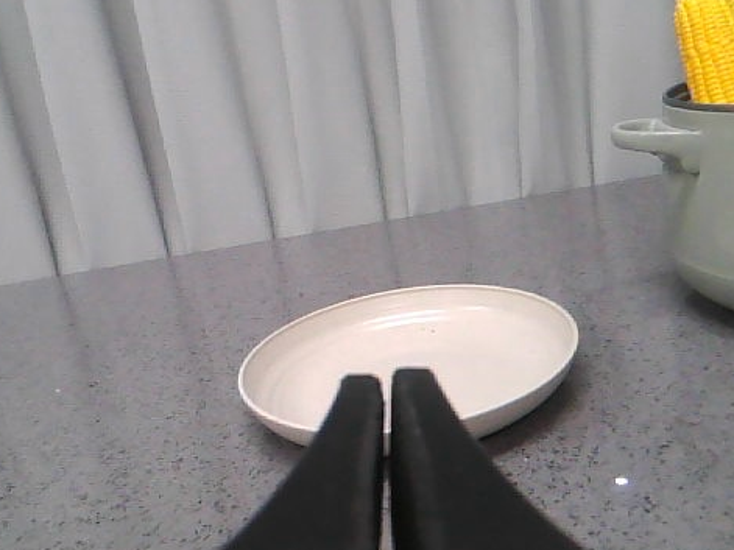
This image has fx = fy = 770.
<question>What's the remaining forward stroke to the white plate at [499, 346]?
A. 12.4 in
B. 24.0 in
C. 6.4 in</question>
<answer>A.</answer>
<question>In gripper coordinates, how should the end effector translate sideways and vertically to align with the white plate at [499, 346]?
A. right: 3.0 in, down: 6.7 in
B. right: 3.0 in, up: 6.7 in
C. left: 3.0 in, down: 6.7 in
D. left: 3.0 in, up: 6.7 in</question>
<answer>A.</answer>
